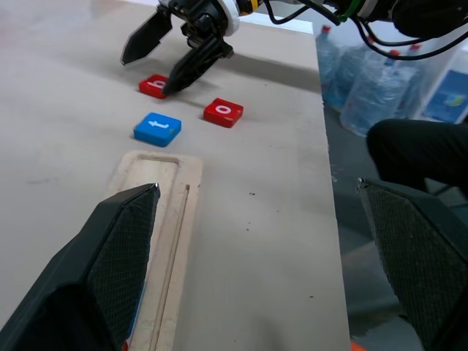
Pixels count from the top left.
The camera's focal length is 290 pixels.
Tell me the distance from the viewpoint to the blue block located at 156,129. I need it in centimeters. Tell me briefly.
=> 23.2 cm, roughly.
The blue block located at 156,129 less wide than 1.9 cm?
=> no
What would you say the width of the red block located at 221,112 is? I need it in centimeters. Tell me briefly.
=> About 3.2 cm across.
